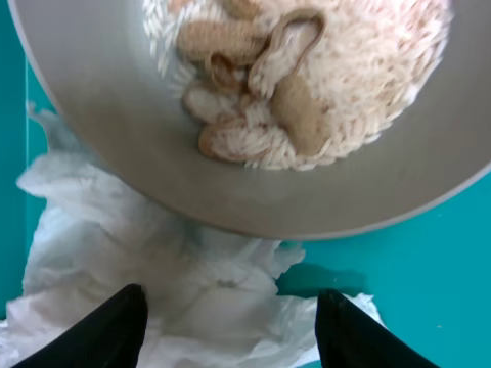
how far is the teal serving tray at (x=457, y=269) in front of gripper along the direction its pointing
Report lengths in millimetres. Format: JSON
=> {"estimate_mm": 27}
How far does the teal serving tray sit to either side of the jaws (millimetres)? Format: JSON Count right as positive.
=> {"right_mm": 86}
